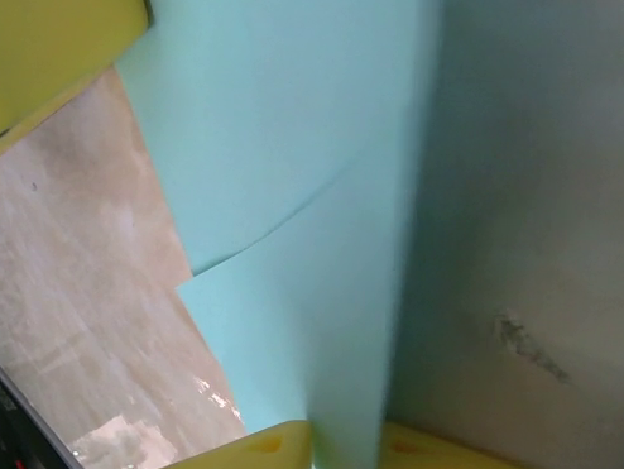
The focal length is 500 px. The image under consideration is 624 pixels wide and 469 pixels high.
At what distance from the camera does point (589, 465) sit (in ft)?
0.206

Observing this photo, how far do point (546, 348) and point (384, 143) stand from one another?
35mm

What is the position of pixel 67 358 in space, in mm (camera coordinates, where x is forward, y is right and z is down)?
(228, -111, 56)

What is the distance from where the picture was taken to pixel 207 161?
0.329 feet

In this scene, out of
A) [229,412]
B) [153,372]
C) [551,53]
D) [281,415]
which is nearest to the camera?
[551,53]

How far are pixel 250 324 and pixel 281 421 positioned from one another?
2.2cm

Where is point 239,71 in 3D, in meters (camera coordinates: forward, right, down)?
(0.084, -0.012, -0.027)

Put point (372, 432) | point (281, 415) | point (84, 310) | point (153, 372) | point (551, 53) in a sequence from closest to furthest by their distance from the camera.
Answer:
point (551, 53)
point (372, 432)
point (281, 415)
point (153, 372)
point (84, 310)

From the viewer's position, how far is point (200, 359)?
0.437 ft

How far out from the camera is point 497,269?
2.52 inches

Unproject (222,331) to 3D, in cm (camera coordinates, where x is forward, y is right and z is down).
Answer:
(11.6, -2.1, 2.3)

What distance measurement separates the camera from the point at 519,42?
0.054 meters

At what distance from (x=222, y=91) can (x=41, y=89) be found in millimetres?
28

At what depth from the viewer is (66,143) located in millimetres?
151

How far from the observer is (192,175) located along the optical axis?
0.106 meters

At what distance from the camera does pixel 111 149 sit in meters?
0.131

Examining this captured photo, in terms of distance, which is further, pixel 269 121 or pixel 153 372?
pixel 153 372

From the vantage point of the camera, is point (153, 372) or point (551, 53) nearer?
point (551, 53)

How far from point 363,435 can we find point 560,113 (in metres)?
0.059

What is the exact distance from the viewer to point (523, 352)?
0.065 m

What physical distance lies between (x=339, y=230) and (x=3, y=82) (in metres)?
0.051

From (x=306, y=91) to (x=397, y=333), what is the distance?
1.59 inches

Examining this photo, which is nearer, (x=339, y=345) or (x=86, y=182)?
(x=339, y=345)
